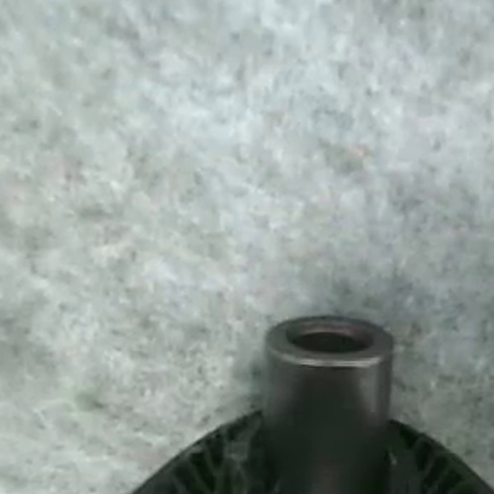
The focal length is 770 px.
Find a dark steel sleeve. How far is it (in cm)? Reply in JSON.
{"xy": [327, 379], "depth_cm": 10.1}
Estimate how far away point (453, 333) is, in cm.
11.6
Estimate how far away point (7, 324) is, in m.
0.12
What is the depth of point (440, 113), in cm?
10.7
